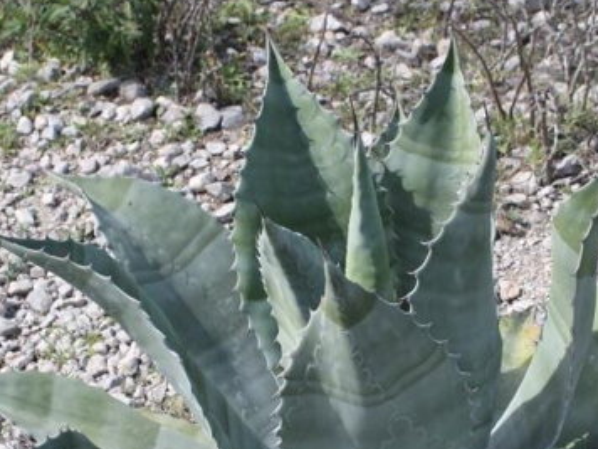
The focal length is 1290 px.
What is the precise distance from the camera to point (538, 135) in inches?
143

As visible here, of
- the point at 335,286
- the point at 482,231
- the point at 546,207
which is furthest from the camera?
the point at 546,207

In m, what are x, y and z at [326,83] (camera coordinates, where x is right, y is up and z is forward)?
(0.09, 0.44, 4.08)

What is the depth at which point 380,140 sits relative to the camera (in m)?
2.53

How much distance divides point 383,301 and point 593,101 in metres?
2.22

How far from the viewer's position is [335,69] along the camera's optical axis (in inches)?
163

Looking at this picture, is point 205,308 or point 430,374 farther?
point 205,308

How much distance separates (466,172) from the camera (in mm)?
2348

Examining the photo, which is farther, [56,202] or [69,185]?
[56,202]

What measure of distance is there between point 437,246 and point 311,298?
0.84 ft

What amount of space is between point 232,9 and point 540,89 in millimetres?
1138

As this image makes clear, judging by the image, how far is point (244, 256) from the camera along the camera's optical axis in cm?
239

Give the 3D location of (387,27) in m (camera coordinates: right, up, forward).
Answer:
(0.29, 0.65, 4.31)

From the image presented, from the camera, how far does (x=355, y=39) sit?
4268mm

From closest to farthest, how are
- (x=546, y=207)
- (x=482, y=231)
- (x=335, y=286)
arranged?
(x=335, y=286) → (x=482, y=231) → (x=546, y=207)

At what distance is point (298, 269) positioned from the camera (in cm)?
220

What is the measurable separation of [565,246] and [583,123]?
5.63 feet

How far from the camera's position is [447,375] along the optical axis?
1935 millimetres

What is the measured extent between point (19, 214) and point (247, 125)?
0.74 metres

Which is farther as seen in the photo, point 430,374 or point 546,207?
point 546,207

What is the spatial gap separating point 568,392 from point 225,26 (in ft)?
8.16

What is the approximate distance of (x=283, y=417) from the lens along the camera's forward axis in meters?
1.92

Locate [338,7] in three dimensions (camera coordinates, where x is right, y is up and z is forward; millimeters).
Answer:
(135, 731, 4430)
